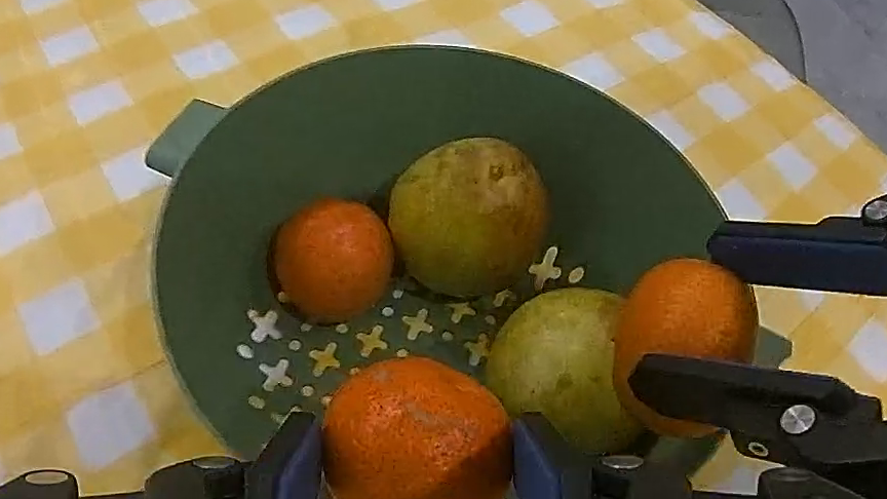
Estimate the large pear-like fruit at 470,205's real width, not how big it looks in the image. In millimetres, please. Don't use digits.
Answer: Sixty millimetres.
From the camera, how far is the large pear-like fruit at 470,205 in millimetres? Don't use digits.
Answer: Two hundred seventy-four millimetres.
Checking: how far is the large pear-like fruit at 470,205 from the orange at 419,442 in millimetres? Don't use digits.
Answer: One hundred forty-one millimetres.
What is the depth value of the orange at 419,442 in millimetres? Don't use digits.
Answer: One hundred forty-four millimetres.
